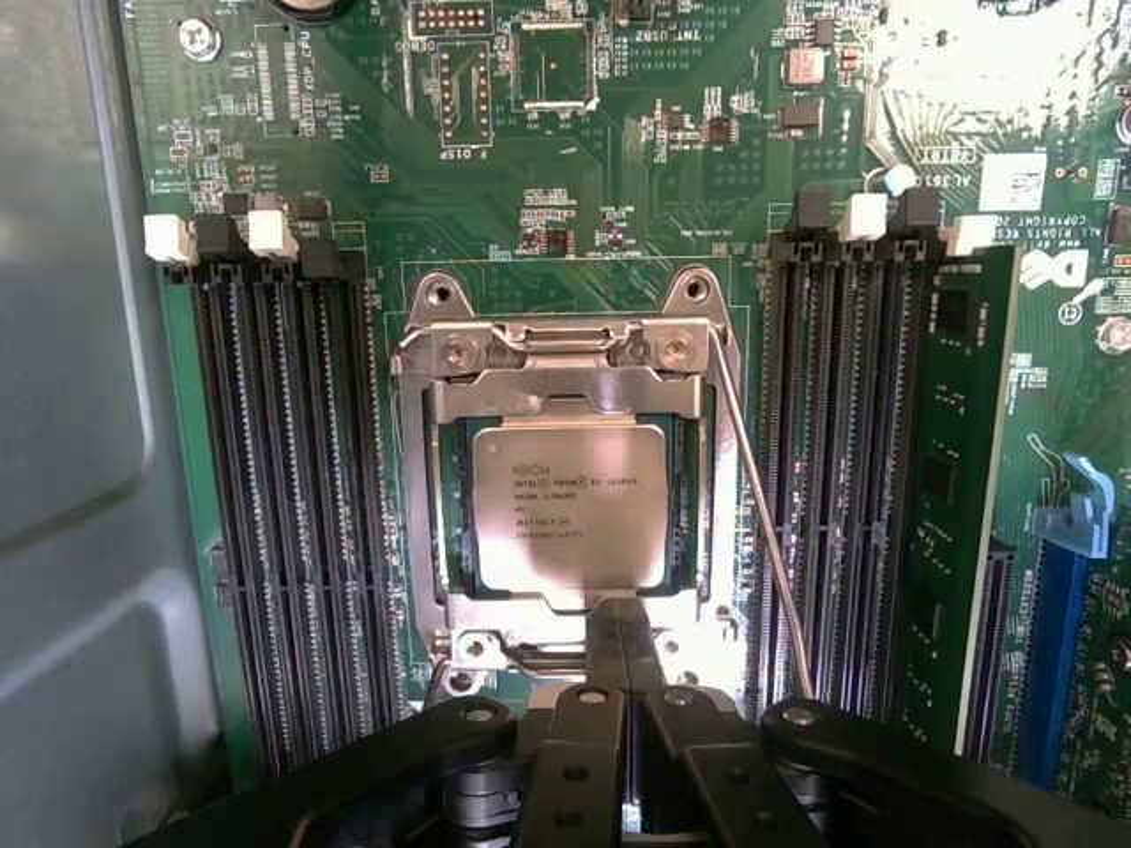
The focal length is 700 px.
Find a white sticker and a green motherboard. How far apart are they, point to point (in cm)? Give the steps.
White sticker: at (1011, 177), depth ≈ 14.5 cm
Green motherboard: at (559, 154), depth ≈ 14.6 cm
Gap in the image plane ≈ 9.6 cm
Depth gap = 14.6 - 14.5 = 0.1 cm
Straight-line distance = √(gap in the image plane² + depth gap²) = √(9.6² + 0.1²) = 9.6 cm
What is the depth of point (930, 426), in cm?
14.5
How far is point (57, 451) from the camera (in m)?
0.127
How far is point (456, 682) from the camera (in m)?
0.174
